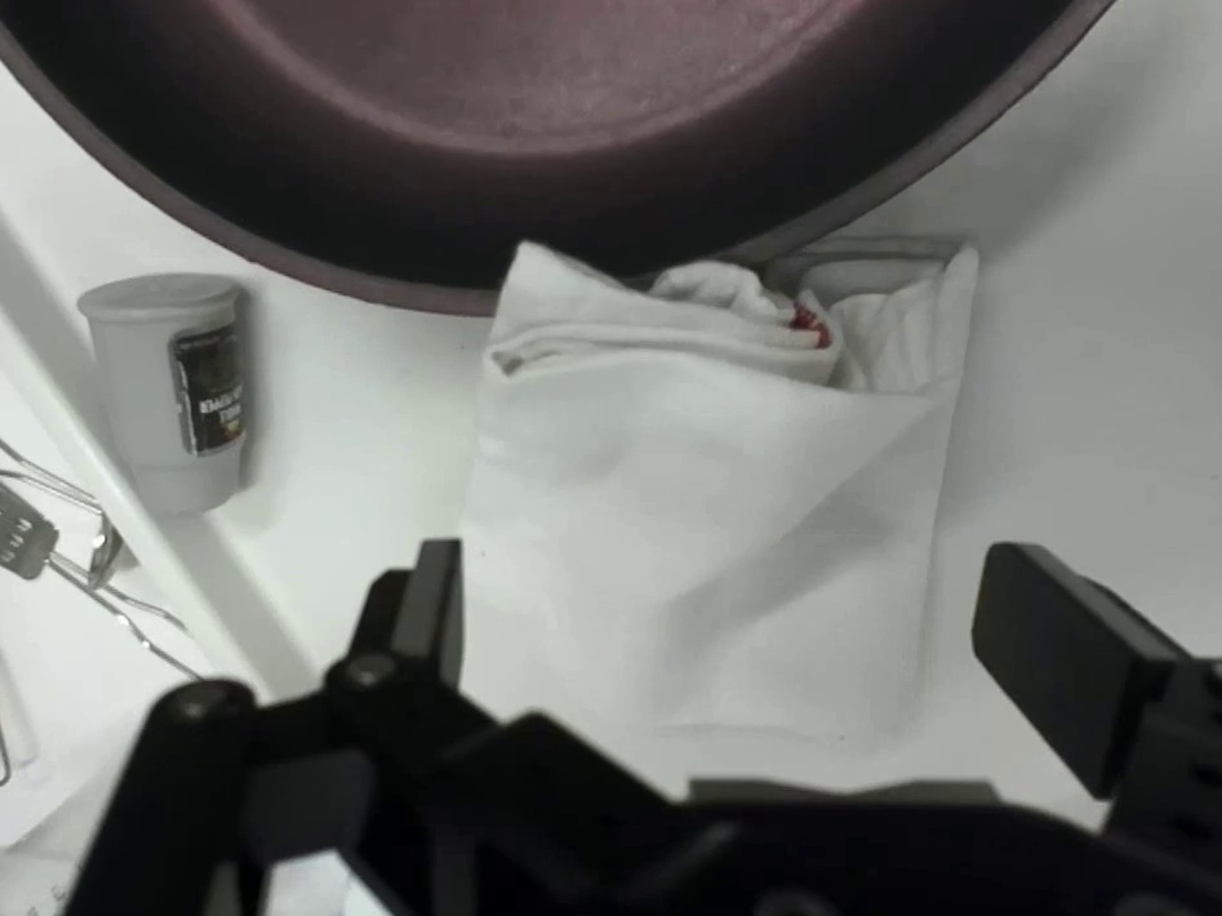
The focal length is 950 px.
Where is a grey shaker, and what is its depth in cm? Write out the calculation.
Position in the image: (156, 387)
Opposite edges: (154, 273), (216, 506)
Span in pixels = sqrt((216 - 154)**2 + (506 - 273)**2) = 241 px
True span ~ 7.6 cm
Distance from the camera = focal length * true span / span in pixels = 950 * 7.6 / 241 = 30.0 cm
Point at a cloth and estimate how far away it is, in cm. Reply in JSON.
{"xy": [705, 541], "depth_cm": 21.8}
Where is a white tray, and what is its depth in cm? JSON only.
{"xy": [1158, 426], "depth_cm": 25.6}
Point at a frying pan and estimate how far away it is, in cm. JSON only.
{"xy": [538, 129], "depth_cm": 26.6}
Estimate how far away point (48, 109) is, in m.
0.24
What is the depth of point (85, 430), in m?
0.31
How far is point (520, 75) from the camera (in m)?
0.26
